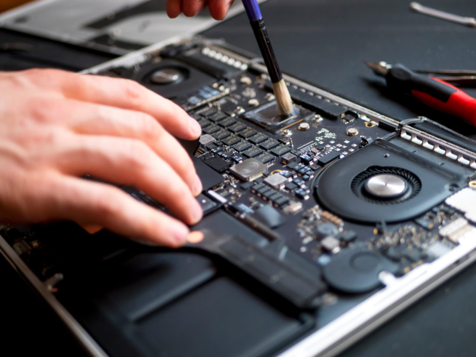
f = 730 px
what is distance of the black microchip @ (275, 116) to the camera
(Unit: inches) Reply in plain English.

The depth is 14.2in.

What's the depth to the black brush ferrule @ (266, 50) (inches)? Reply in plain English.

I'd estimate 14.4in.

The cooling fan @ (384, 184) to the black microchip @ (275, 116), how far (inches)? Reply in plain English.

Looks like 3.2in.

